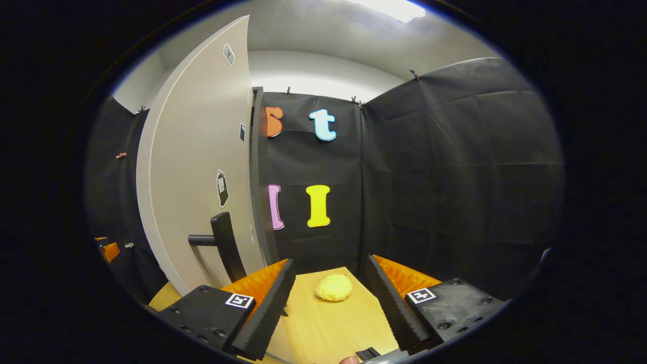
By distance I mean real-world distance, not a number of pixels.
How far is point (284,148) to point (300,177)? 22.7 centimeters
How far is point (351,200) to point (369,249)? 41.1 centimeters
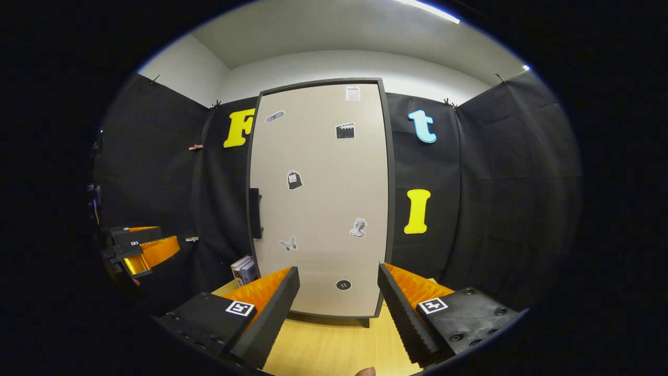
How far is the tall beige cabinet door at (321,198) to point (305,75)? 134.9 centimeters
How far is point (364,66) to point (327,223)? 148.2 centimeters
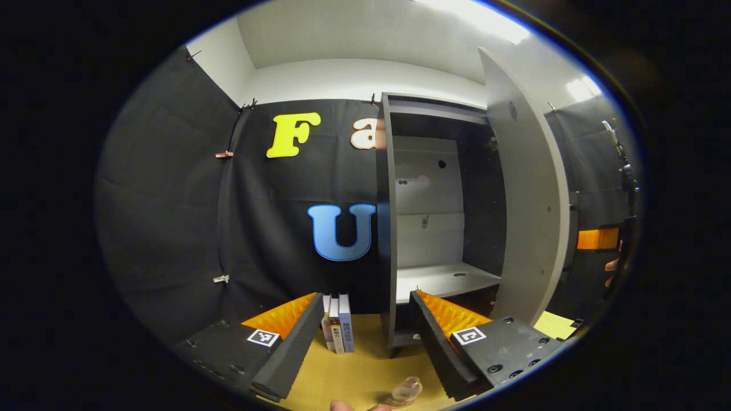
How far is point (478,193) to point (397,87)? 101.5 centimeters
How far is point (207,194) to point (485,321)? 100.9 centimeters
